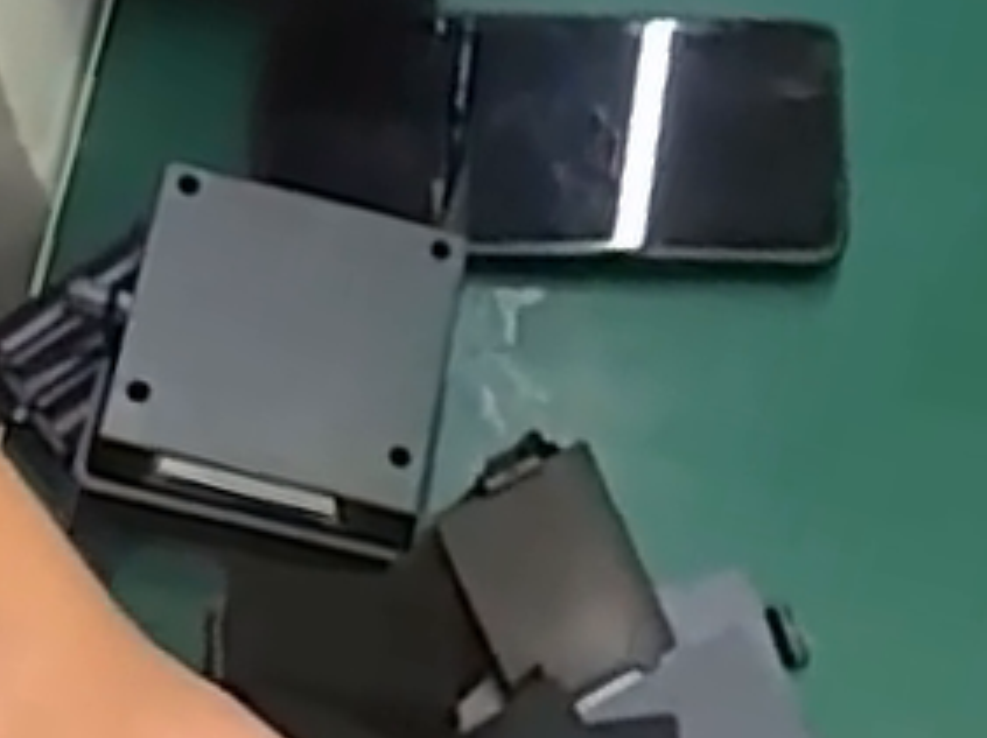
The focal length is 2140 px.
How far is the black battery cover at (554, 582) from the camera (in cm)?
55.3
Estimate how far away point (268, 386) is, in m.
0.540
